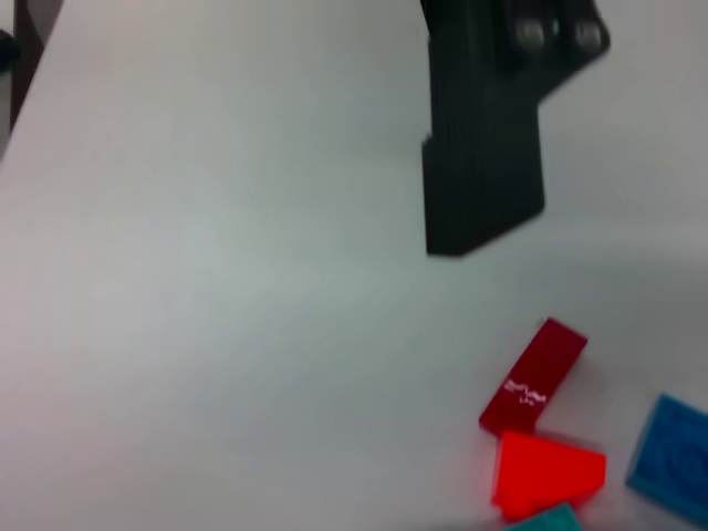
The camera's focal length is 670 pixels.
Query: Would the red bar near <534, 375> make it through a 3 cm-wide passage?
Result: Yes
